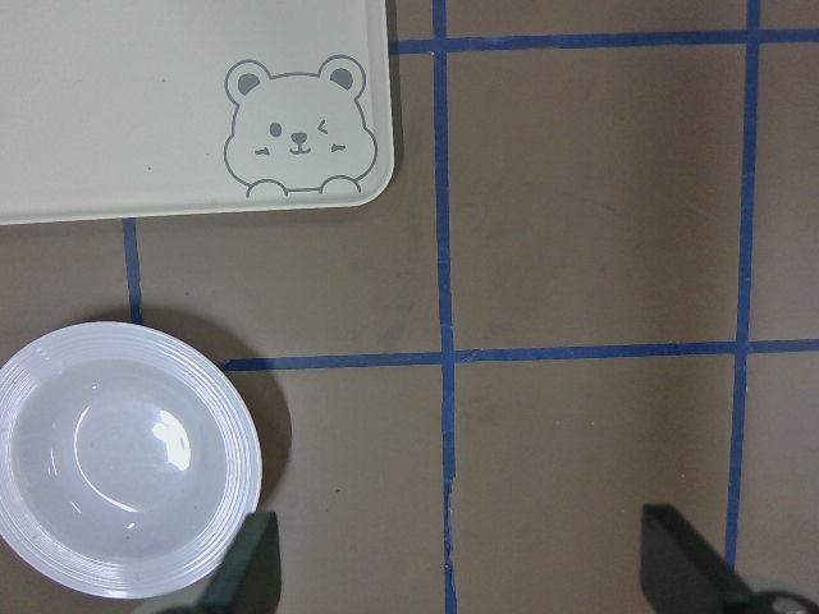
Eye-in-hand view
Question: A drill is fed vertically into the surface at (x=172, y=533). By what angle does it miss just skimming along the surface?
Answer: Approximately 69 deg.

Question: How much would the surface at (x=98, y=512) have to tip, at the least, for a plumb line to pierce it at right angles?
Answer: Approximately 22 deg.

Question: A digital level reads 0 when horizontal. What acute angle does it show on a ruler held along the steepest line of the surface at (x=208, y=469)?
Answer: Approximately 25 deg.

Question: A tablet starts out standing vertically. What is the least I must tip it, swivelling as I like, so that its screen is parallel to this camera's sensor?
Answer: Approximately 82 deg.

